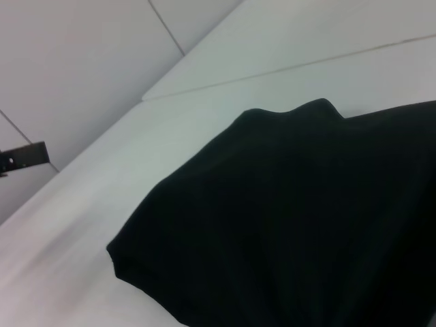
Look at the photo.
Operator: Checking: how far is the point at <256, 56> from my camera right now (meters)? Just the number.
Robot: 0.680
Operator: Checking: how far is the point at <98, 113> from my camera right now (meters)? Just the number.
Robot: 0.897
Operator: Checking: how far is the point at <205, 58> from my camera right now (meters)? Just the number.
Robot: 0.861
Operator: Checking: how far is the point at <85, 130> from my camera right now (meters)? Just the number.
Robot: 0.884
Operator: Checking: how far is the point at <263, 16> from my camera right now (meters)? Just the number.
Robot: 0.866
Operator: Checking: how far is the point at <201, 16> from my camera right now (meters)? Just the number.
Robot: 1.034
